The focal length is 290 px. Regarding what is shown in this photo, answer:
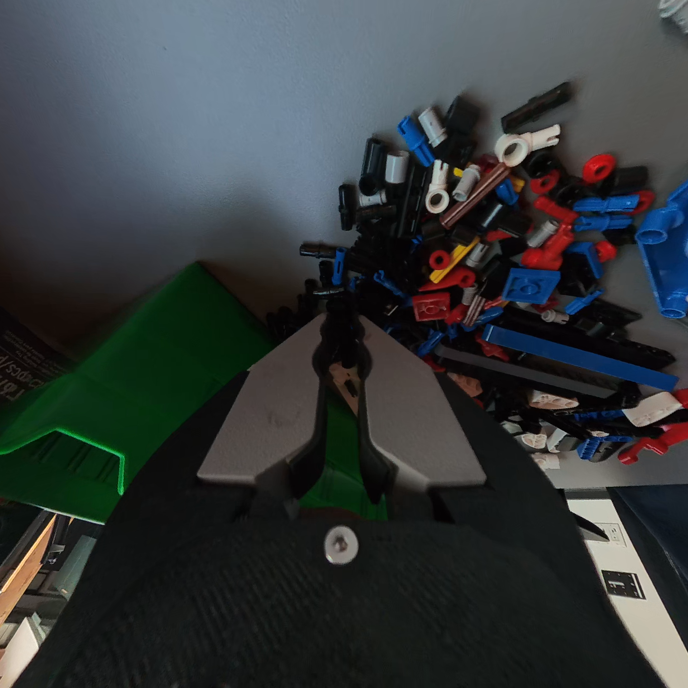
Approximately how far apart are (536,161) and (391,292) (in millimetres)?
66

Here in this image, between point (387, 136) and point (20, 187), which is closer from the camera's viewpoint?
point (387, 136)

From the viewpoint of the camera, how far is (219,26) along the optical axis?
83 millimetres

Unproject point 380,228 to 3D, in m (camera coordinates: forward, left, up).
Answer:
(0.111, -0.014, 0.044)

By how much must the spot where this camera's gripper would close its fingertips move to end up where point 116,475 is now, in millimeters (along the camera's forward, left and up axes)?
(98, 197, -129)

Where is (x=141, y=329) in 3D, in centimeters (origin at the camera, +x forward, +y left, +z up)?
(11.1, 7.8, 0.6)

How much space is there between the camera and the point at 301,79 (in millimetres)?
88

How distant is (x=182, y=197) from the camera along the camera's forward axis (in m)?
0.123

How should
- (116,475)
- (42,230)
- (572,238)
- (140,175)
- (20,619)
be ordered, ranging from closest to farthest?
(572,238) → (140,175) → (42,230) → (116,475) → (20,619)

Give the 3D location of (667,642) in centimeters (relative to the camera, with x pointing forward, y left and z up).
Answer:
(149.9, -168.1, -154.9)

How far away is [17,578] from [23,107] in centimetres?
522.8

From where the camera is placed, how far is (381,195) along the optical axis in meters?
0.105

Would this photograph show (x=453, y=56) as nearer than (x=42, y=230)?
Yes

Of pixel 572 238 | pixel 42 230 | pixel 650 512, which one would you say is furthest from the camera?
pixel 650 512

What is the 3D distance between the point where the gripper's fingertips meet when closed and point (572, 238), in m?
0.097

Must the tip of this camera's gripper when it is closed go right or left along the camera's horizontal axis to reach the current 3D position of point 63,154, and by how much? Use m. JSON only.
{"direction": "left", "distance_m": 0.114}

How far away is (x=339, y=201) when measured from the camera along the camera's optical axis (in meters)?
0.110

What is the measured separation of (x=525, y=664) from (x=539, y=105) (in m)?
0.120

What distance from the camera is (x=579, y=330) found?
5.37 inches

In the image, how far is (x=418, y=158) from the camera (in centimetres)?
9.5

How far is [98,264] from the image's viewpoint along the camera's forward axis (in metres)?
0.161

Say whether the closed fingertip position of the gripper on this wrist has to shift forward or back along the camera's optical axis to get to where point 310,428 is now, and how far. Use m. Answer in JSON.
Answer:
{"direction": "back", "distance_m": 0.076}

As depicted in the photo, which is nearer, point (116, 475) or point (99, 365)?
point (99, 365)

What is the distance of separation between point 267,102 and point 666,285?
16.1 centimetres

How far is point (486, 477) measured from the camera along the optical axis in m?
0.064

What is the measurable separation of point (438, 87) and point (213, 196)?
9.1 centimetres

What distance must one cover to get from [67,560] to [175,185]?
17.816ft
